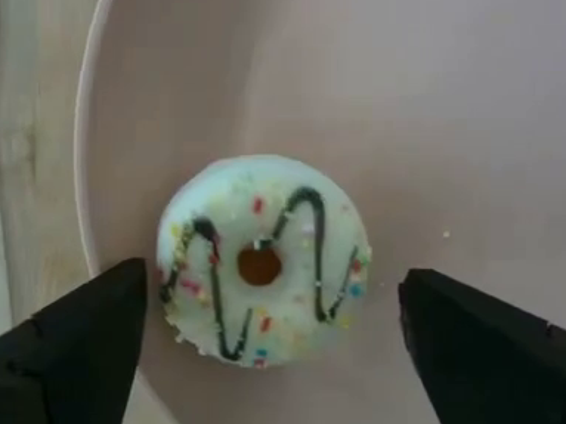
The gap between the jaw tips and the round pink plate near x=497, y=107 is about 6 centimeters.
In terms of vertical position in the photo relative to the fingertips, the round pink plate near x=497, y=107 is further up.
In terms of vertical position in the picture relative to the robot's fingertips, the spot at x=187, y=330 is further down.
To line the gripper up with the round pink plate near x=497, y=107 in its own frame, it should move 5 centimeters right and 4 centimeters up.
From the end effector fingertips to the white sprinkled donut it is 2 centimeters.
